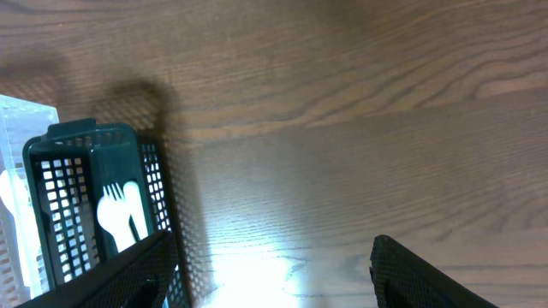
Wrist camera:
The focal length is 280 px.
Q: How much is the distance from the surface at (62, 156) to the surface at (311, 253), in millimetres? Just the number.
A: 340
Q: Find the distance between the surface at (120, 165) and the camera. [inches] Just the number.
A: 14.9
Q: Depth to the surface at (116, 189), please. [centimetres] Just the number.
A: 37.7
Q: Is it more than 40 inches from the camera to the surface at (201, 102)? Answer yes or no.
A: no
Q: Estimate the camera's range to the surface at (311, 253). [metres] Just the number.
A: 0.375
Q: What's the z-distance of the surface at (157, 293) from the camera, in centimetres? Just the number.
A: 8.3
